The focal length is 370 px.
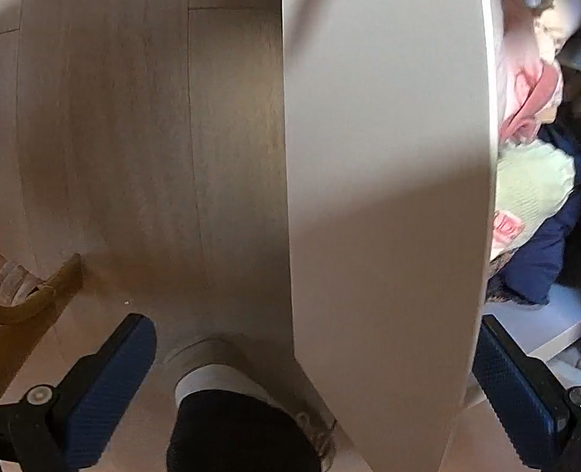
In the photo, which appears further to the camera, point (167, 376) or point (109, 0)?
point (167, 376)

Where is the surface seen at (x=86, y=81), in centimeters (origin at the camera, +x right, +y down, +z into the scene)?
(-17.8, -12.8, 26.3)

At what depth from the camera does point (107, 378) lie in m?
0.079

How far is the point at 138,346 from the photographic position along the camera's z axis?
98 millimetres

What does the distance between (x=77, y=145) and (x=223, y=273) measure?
178 mm

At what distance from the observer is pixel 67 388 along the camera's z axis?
0.225 ft

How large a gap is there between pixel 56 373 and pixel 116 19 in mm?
362

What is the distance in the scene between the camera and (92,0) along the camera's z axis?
0.242 meters

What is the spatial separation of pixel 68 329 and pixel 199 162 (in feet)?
0.717

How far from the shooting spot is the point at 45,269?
0.983ft

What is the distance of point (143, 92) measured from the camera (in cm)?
28.0

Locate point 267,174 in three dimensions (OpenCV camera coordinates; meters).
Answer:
(-0.021, -0.055, 0.330)

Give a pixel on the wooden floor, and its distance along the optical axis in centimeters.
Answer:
(119, 88), 27.3 centimeters

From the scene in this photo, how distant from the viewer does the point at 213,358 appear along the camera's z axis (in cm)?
35.6

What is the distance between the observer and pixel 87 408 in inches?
2.67

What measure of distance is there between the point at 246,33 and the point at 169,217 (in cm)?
17.8
